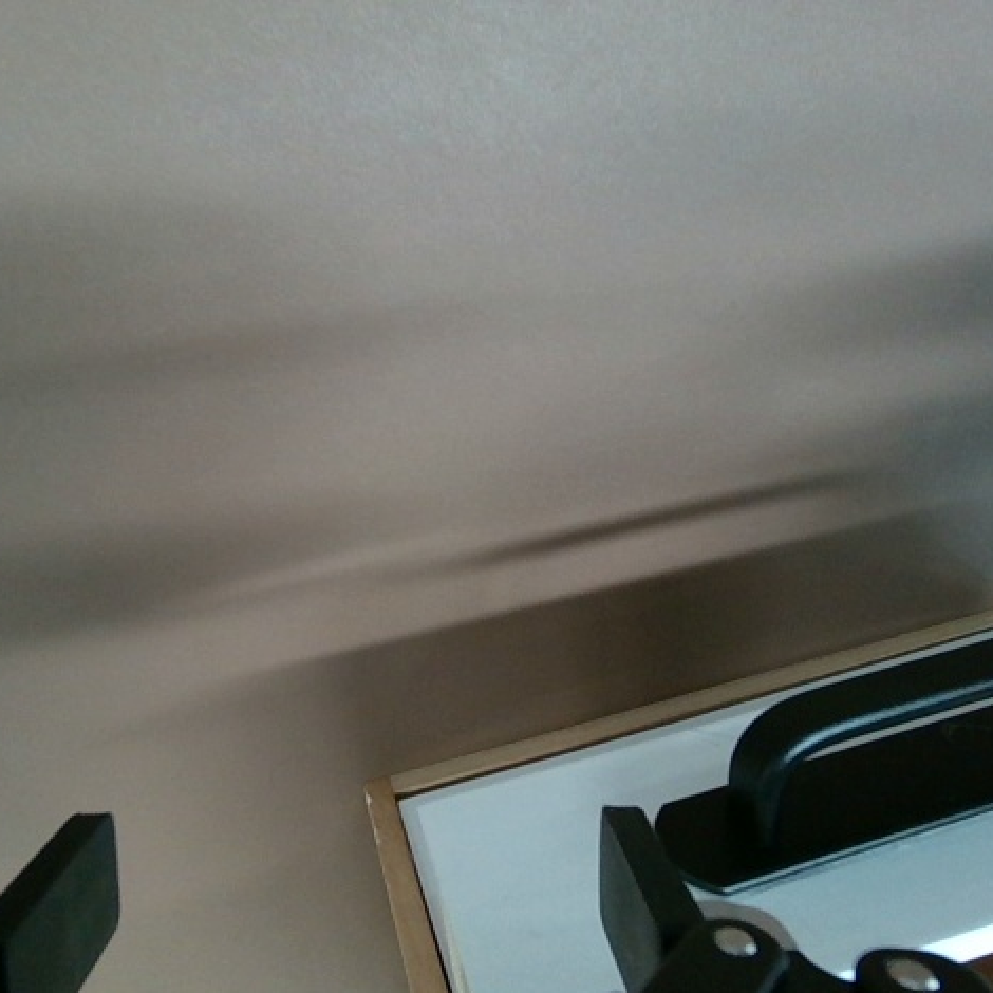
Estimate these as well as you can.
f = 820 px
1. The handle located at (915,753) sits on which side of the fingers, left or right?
right
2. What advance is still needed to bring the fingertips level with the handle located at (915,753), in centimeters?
6.4 cm
